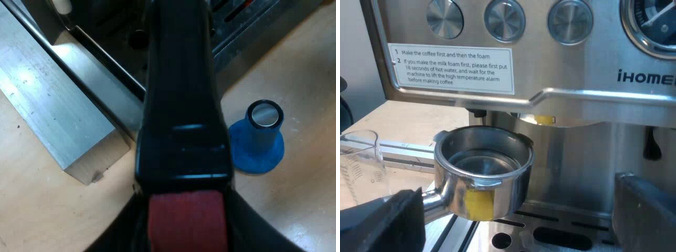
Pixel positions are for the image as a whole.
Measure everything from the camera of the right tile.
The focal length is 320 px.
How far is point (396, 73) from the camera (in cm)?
18.3
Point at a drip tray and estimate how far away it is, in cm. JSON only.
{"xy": [550, 233], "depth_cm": 31.7}
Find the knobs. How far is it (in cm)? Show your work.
Position in the image: (504, 18)
Opposite edges: (484, 21), (525, 21)
Size in the image = 525 - 484 = 41 px
Physical size ≈ 2.0 cm
Depth = focal length · physical size / size in the image = 320 · 2.0 / 41 = 15.6 cm
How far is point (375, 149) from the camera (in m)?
0.373
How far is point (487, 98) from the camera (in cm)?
17.4
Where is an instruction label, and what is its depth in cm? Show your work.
Position in the image: (453, 68)
Opposite edges: (450, 90), (452, 46)
Size in the image = √((452 - 450)² + (90 - 46)²) = 44 px
Physical size ≈ 2.5 cm
Depth = focal length · physical size / size in the image = 320 · 2.5 / 44 = 18.2 cm
